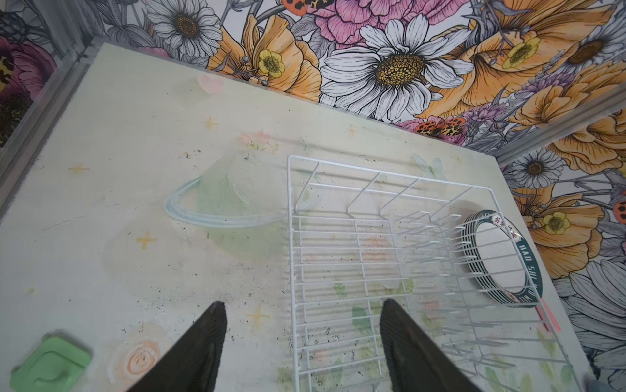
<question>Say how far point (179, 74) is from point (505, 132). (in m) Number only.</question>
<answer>0.923</answer>
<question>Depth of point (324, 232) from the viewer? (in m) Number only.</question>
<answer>0.407</answer>
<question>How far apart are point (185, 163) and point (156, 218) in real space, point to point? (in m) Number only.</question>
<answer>0.094</answer>
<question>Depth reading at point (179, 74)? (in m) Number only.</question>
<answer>0.435</answer>
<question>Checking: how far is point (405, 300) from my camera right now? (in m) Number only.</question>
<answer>0.409</answer>
